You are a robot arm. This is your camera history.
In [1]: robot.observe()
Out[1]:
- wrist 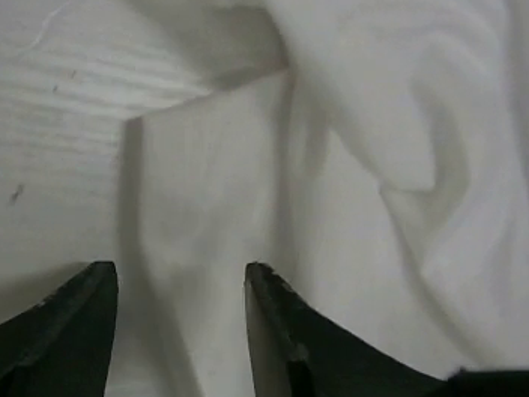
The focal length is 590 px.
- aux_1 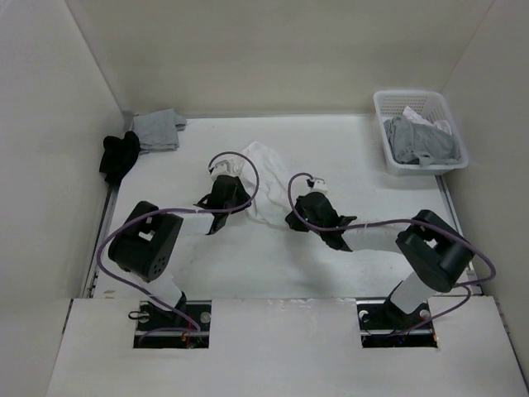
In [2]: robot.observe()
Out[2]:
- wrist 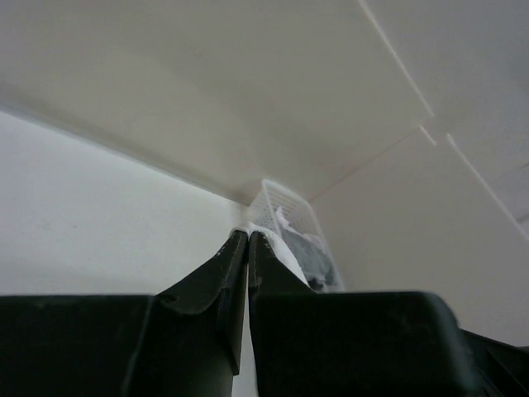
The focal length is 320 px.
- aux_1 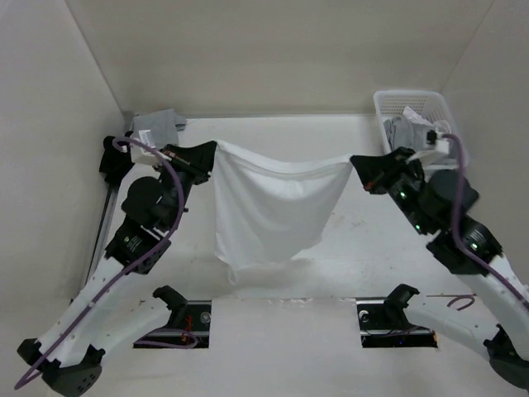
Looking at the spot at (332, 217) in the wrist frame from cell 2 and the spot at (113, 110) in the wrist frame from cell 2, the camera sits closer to the spot at (113, 110) in the wrist frame from cell 2.
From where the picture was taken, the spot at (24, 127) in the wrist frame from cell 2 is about 55.8 centimeters away.
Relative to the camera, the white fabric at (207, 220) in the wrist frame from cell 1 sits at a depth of 16.7 centimeters.
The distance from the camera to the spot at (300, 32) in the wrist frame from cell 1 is 16.1 centimeters.
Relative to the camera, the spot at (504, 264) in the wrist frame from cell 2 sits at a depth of 68.6 centimeters.
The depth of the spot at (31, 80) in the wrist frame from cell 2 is 54.5 centimeters.
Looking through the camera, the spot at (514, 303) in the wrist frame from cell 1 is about 22.0 centimeters away.
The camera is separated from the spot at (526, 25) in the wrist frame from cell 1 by 22.9 centimeters.
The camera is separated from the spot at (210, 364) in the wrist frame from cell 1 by 16.9 centimeters.
